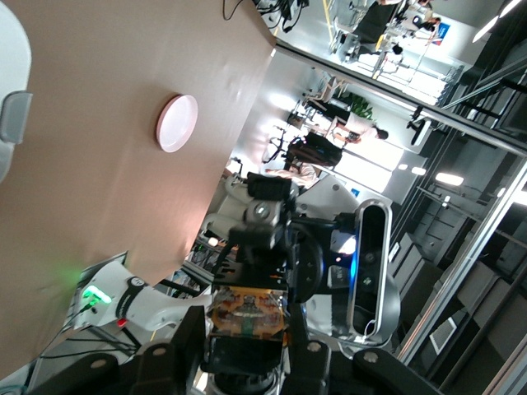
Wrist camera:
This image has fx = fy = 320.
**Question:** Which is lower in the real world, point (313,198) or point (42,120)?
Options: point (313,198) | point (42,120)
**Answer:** point (42,120)

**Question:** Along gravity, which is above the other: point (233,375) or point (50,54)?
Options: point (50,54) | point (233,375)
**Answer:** point (233,375)

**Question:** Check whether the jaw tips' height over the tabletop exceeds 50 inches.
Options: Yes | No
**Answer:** No

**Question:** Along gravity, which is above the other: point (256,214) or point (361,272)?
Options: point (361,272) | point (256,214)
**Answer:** point (361,272)

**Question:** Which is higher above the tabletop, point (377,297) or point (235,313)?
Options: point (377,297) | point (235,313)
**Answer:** point (377,297)

